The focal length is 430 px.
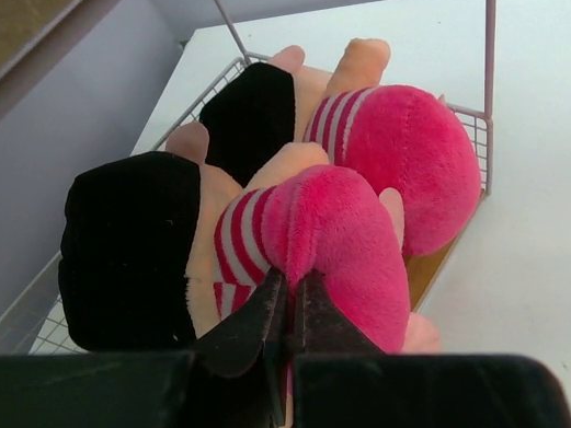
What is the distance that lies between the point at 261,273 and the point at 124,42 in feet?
1.422

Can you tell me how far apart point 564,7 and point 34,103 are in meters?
0.472

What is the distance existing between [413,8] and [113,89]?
0.324 metres

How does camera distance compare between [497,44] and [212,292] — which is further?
[497,44]

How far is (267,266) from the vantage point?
0.478ft

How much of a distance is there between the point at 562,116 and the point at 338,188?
0.816 feet

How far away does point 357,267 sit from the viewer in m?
0.139

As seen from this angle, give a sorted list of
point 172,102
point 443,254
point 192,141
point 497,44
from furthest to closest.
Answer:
point 172,102 > point 497,44 > point 443,254 > point 192,141

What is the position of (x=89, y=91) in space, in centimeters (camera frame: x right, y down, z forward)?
(-19.7, -12.4, 44.7)

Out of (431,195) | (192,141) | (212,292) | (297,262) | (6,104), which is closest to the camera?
(6,104)

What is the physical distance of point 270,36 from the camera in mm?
484

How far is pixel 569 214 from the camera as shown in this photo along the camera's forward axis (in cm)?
25.9

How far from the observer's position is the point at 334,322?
0.300ft

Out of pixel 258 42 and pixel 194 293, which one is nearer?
pixel 194 293

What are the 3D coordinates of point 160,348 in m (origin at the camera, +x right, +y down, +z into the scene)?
(-0.051, 0.055, 0.177)

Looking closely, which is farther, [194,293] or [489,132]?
[489,132]

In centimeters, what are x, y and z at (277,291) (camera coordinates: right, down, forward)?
(-0.2, 2.1, 11.4)

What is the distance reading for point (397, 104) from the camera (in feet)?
0.642

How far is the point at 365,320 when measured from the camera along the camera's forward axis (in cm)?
13.8

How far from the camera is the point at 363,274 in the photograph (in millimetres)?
140

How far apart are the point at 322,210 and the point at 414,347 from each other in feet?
0.256

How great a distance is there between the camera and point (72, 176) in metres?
0.433

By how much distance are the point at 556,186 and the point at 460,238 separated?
72 mm
